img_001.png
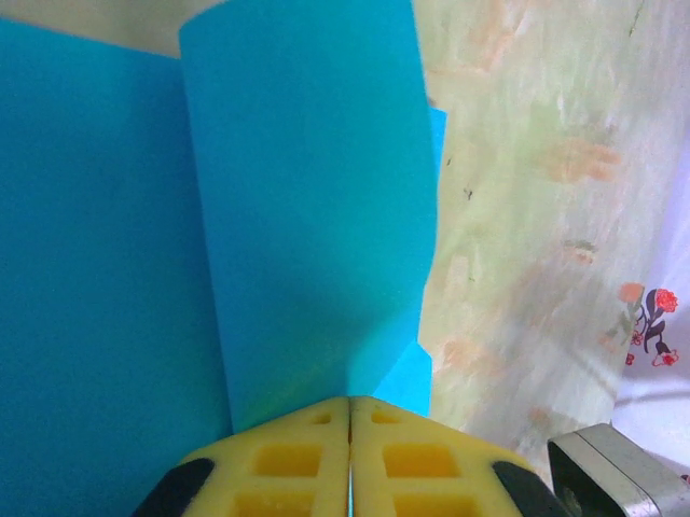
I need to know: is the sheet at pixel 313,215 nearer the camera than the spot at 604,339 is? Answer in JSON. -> {"result": true}
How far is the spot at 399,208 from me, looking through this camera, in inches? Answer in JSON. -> {"result_in": 3.1}
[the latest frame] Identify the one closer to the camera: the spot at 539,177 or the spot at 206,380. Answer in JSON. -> {"result": "spot at 206,380"}
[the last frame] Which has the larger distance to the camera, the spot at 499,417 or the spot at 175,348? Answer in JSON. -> {"result": "spot at 499,417"}
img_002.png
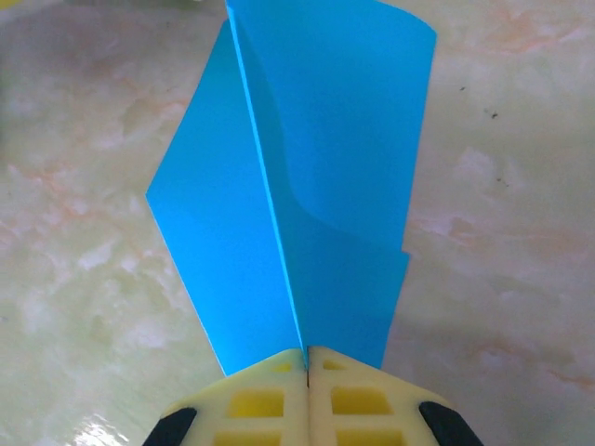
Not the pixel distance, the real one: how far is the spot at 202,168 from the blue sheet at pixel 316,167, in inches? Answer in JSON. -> {"result_in": 1.8}
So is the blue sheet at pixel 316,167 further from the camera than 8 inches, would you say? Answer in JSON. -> {"result": false}
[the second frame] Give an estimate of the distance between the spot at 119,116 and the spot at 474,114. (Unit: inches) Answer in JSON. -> {"result_in": 5.9}
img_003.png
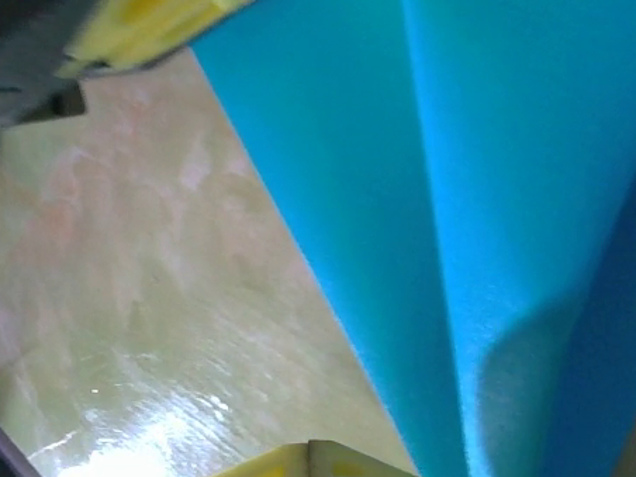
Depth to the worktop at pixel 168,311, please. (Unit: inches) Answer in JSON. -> {"result_in": 5.8}
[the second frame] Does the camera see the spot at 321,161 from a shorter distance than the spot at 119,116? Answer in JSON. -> {"result": true}
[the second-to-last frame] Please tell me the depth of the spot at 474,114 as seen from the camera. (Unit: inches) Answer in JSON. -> {"result_in": 5.5}
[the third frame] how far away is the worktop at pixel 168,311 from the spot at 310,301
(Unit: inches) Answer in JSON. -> {"result_in": 2.1}
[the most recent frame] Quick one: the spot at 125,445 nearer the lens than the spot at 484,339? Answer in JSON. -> {"result": false}
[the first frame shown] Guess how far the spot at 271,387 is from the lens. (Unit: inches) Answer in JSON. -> {"result_in": 2.9}
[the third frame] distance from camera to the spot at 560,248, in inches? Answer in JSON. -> {"result_in": 3.0}
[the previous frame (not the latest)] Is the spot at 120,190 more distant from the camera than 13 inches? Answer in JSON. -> {"result": false}
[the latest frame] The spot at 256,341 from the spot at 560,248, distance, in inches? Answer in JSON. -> {"result_in": 2.8}
